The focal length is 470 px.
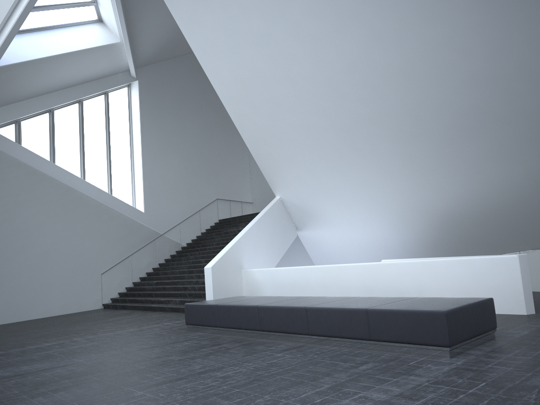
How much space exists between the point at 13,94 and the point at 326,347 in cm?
1341

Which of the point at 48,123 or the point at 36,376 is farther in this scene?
the point at 48,123

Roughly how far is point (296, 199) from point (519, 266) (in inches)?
384

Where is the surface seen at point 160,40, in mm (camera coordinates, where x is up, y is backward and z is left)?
(6933, -19993, 4678)

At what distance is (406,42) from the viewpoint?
9.25 m

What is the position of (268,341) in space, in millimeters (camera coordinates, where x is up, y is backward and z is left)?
(-2316, -7796, 31)

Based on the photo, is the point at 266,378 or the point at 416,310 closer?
the point at 266,378

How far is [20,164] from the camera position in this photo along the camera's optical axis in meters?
15.4

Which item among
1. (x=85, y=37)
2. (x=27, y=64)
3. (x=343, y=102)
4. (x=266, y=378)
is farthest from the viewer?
(x=85, y=37)

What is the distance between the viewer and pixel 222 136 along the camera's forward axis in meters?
25.6

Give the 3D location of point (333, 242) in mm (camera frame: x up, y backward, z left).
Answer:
(-1623, -18820, -2557)

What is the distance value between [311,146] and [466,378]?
32.7ft

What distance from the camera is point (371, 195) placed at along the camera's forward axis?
569 inches

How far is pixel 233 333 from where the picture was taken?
28.4 feet

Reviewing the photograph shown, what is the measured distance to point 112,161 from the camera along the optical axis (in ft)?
64.1

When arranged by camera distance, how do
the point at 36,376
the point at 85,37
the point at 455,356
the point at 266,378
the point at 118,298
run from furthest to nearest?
1. the point at 118,298
2. the point at 85,37
3. the point at 36,376
4. the point at 455,356
5. the point at 266,378

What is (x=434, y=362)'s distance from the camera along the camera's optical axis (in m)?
5.53

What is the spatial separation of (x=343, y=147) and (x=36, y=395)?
9.92 meters

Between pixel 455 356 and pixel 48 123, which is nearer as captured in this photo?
pixel 455 356

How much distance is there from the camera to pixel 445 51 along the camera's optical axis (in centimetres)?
892

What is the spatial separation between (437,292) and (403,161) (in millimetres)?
3877

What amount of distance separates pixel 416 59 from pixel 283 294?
702 centimetres

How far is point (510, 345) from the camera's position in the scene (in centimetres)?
611
